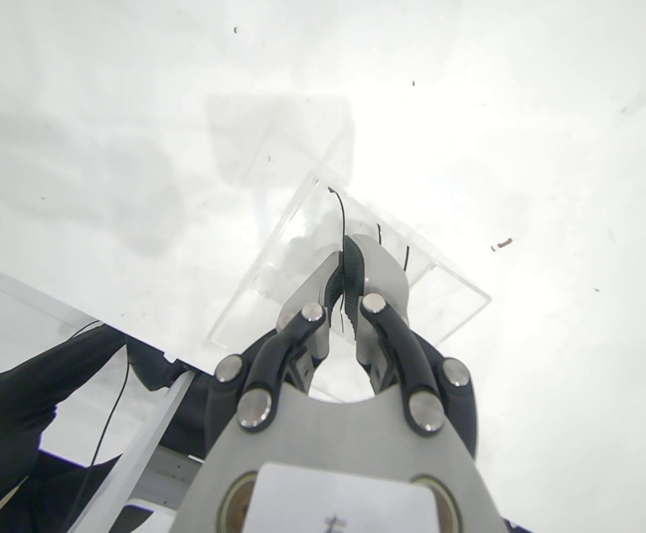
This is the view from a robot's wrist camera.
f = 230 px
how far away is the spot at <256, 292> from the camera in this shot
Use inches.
5.7 in
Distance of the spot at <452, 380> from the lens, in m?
0.067 m
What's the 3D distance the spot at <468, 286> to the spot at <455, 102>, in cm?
10.4 cm
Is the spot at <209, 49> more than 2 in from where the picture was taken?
Yep
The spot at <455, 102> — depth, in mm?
105 mm
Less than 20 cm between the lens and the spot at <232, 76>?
Yep
